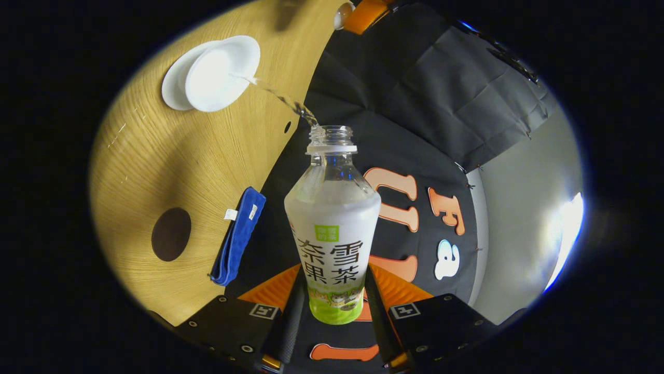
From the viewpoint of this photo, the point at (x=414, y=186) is 76 centimetres away.
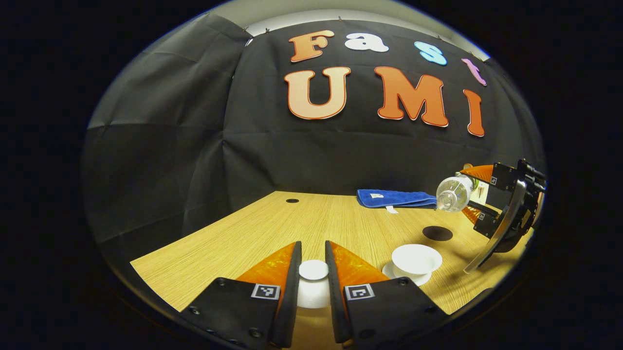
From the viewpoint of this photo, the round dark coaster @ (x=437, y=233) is 31 centimetres away.
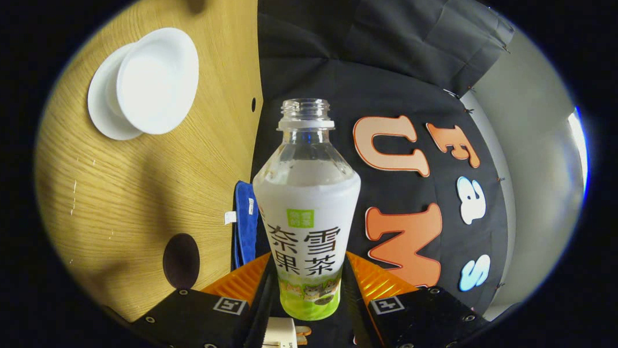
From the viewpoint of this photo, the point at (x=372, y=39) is 58 centimetres away.
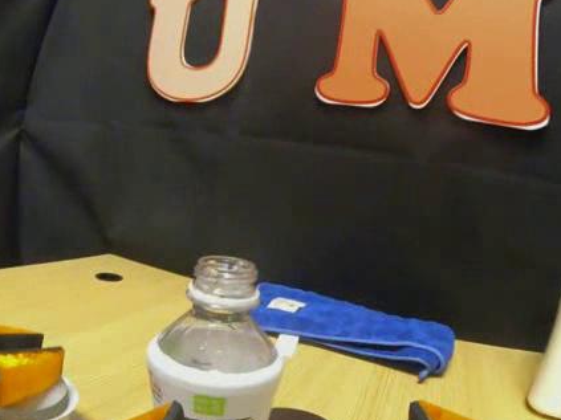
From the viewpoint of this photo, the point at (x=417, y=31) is 57 centimetres away.
